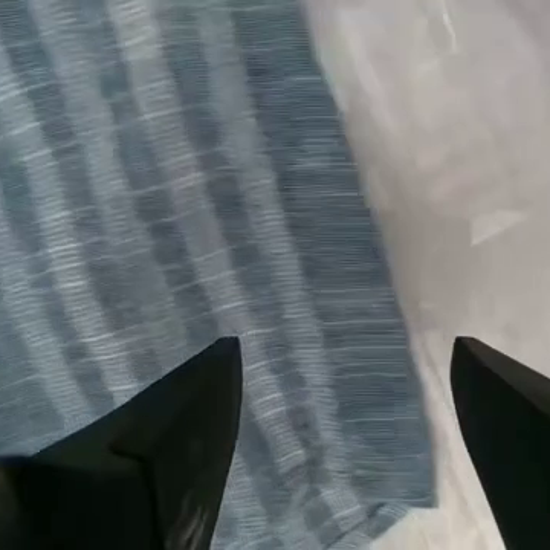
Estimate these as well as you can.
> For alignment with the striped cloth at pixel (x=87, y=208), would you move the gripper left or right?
left
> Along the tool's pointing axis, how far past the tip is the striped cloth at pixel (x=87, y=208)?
about 2.3 cm
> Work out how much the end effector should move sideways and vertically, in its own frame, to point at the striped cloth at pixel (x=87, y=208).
left by 6.2 cm; up by 2.9 cm
